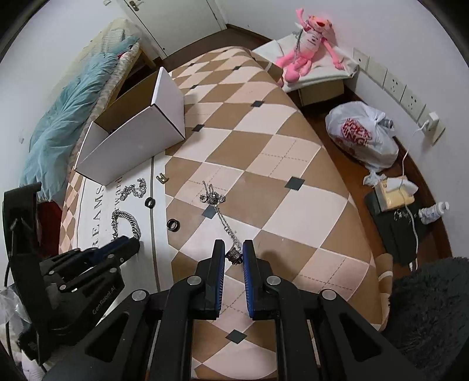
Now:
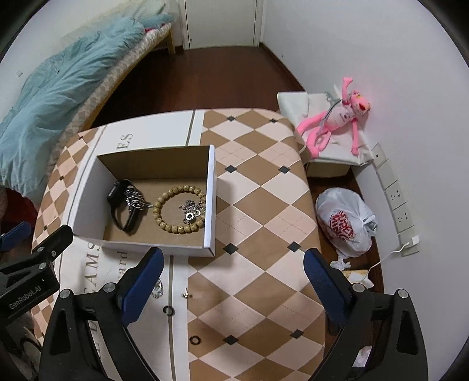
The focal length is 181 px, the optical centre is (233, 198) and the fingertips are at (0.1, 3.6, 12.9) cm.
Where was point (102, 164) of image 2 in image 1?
[97, 127]
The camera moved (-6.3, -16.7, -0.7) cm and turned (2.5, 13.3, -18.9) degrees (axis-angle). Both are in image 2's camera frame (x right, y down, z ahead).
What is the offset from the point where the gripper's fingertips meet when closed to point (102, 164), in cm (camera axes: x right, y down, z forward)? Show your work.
Same point in image 1: (97, 127)
Lens distortion: too large to triangulate
Estimated depth: about 21.6 cm
Right of the camera: about -19.6 cm
Down from the camera: about -5.1 cm
From the fingertips = (right, down, depth) - fingertips = (-19.6, -5.1, 21.6) - (0.1, 3.6, 12.9) = (-19.7, -8.7, 8.7) cm
Between the fingers? no
